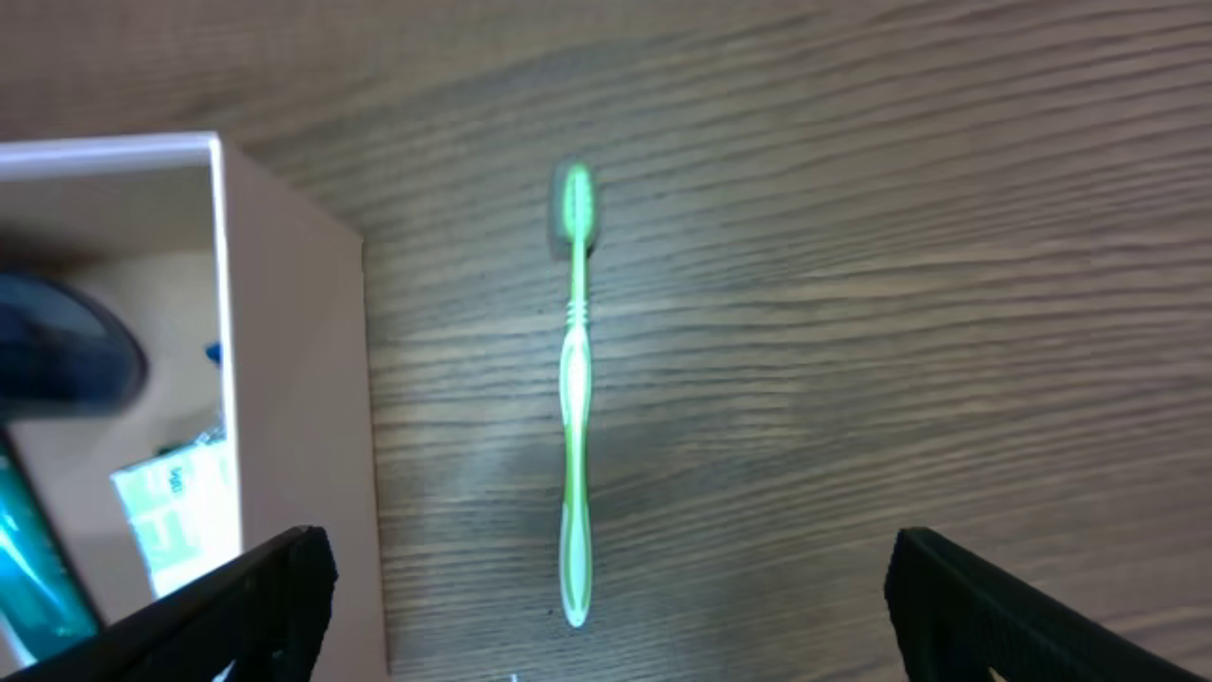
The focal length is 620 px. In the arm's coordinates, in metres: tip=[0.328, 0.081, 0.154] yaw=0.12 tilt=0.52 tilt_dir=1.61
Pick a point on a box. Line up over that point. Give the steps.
Box: at (148, 218)
Spot straight below the gripper: (583, 459)
Error right in the image ≈ -0.155 m
Error up in the image ≈ 0.086 m
Image right, in the arm's axes = (cos(yaw), sin(yaw)) = (cos(0.12), sin(0.12)) = (0.993, 0.120)
Image up, in the arm's axes = (-sin(yaw), cos(yaw)) = (-0.120, 0.993)
Move = error right · image right + error up · image up = -0.155 · (0.993, 0.120) + 0.086 · (-0.120, 0.993) = (-0.164, 0.067) m
Goal = tip + move = (0.328, 0.081) + (-0.164, 0.067) = (0.164, 0.148) m
Length of the move = √((-0.164)² + 0.067²) = 0.177 m
Lined up before the move (within 0.02 m)? 0.177 ≥ 0.02, so no
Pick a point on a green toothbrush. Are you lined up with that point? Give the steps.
Green toothbrush: at (574, 216)
Spot straight below the gripper: (583, 459)
Error right in the image ≈ -0.005 m
Error up in the image ≈ 0.097 m
Image right, in the arm's axes = (cos(yaw), sin(yaw)) = (cos(0.12), sin(0.12)) = (0.993, 0.120)
Image up, in the arm's axes = (-sin(yaw), cos(yaw)) = (-0.120, 0.993)
Move = error right · image right + error up · image up = -0.005 · (0.993, 0.120) + 0.097 · (-0.120, 0.993) = (-0.017, 0.096) m
Goal = tip + move = (0.328, 0.081) + (-0.017, 0.096) = (0.311, 0.177) m
Length of the move = √((-0.017)² + 0.096²) = 0.097 m
Lined up (within 0.02 m)? 0.097 ≥ 0.02, so no
